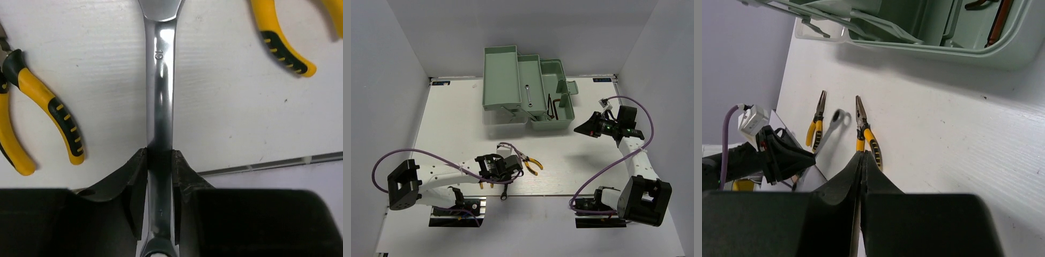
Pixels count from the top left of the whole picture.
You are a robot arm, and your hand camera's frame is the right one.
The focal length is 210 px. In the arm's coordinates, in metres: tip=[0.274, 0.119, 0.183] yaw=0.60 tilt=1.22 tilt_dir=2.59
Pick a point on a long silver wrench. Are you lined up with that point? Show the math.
Long silver wrench: at (836, 120)
Spot straight below the gripper: (970, 158)
Error right in the picture ≈ -0.312 m
Error up in the picture ≈ 0.093 m
Picture right, in the arm's axes = (cos(yaw), sin(yaw)) = (cos(0.60), sin(0.60)) = (0.825, 0.565)
Picture up, in the arm's axes = (-sin(yaw), cos(yaw)) = (-0.565, 0.825)
Move = error right × picture right + error up × picture up = -0.312 × (0.825, 0.565) + 0.093 × (-0.565, 0.825) = (-0.310, -0.100) m
Target = tip + move = (0.274, 0.119) + (-0.310, -0.100) = (-0.036, 0.019) m
Length of the move = √((-0.310)² + (-0.100)²) = 0.326 m
Lined up (within 0.02 m)? 0.326 ≥ 0.02, so no
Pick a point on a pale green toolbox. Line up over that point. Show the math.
Pale green toolbox: at (927, 51)
Spot straight below the gripper: (970, 158)
Error right in the picture ≈ 0.014 m, after correcting for the viewing angle (in raw pixels, the point is left of the landing spot)
Error up in the picture ≈ 0.096 m
Picture right, in the arm's axes = (cos(yaw), sin(yaw)) = (cos(0.60), sin(0.60)) = (0.825, 0.565)
Picture up, in the arm's axes = (-sin(yaw), cos(yaw)) = (-0.565, 0.825)
Move = error right × picture right + error up × picture up = 0.014 × (0.825, 0.565) + 0.096 × (-0.565, 0.825) = (-0.043, 0.087) m
Target = tip + move = (0.274, 0.119) + (-0.043, 0.087) = (0.231, 0.206) m
Length of the move = √((-0.043)² + 0.087²) = 0.097 m
Already lined up (within 0.02 m)? 0.097 ≥ 0.02, so no
